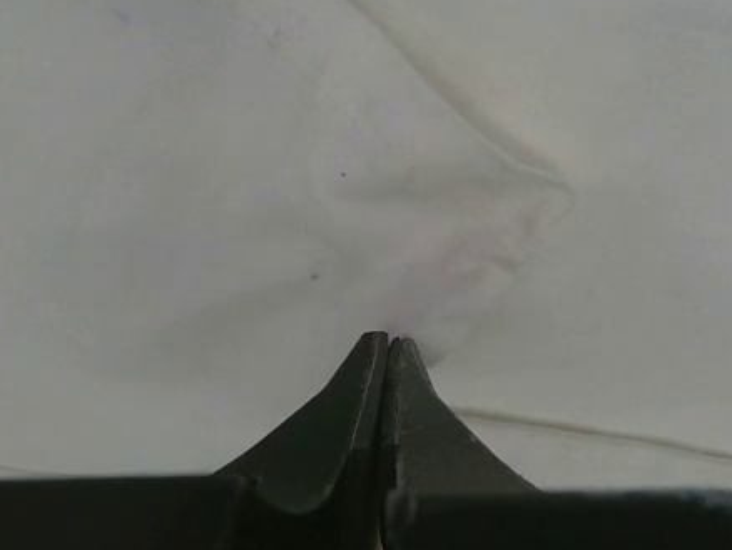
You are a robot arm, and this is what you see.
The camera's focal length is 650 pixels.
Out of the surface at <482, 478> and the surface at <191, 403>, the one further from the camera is the surface at <191, 403>.
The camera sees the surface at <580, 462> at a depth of 0.19 m.
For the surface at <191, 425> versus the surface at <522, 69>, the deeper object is the surface at <191, 425>.
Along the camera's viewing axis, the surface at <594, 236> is 0.16 m out.
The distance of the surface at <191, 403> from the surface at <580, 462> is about 0.11 m.
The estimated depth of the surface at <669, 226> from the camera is 0.16 m.
